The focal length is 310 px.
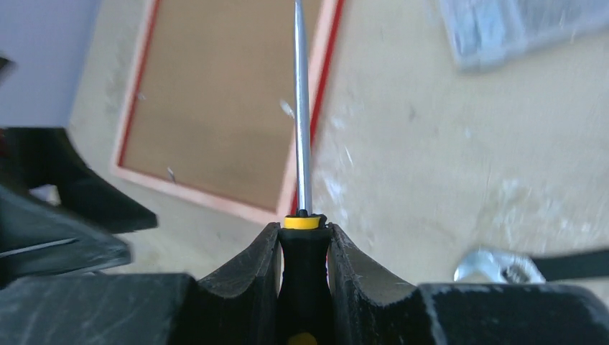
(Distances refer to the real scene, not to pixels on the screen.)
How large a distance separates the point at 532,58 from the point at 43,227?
1.272 ft

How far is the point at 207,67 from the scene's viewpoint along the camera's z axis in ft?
1.386

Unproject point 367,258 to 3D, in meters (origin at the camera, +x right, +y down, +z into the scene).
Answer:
(0.018, 0.026, 0.098)

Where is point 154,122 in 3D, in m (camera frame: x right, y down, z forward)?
(-0.234, -0.081, 0.464)

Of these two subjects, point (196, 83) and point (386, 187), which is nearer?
point (386, 187)

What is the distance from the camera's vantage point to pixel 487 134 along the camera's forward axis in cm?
27.3

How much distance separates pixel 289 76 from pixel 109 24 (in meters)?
0.431

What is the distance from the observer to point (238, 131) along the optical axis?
38.6 cm

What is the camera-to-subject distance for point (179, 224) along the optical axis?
43.1 cm

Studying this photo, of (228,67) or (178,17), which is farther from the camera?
(178,17)

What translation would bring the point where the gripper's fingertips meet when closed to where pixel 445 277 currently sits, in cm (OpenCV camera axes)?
(12.1, 6.3, 12.5)

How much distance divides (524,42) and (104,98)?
2.020 feet

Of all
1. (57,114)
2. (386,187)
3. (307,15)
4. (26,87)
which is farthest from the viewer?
(57,114)

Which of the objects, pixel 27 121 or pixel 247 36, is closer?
pixel 247 36

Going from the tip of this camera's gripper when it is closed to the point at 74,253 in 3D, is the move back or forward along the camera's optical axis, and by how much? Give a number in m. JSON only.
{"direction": "forward", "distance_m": 0.053}

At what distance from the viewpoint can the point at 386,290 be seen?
70 mm

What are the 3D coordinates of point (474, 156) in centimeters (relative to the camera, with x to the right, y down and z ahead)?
(14.6, -1.8, 27.6)

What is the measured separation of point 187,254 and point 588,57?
1.538 ft

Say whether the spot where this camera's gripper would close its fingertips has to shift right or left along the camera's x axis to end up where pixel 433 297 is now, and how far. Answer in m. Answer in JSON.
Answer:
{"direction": "right", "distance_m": 0.017}

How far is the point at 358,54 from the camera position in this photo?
33.6 centimetres

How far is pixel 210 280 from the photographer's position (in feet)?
0.258

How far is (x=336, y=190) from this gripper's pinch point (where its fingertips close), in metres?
0.186

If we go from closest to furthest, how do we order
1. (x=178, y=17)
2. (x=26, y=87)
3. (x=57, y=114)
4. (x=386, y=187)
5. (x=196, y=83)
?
1. (x=386, y=187)
2. (x=196, y=83)
3. (x=178, y=17)
4. (x=26, y=87)
5. (x=57, y=114)

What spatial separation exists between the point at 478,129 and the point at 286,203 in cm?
19.7

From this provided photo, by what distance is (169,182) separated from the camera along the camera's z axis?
0.427 m

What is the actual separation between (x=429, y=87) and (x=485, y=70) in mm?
49

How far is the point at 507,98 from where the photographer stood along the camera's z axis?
26.9cm
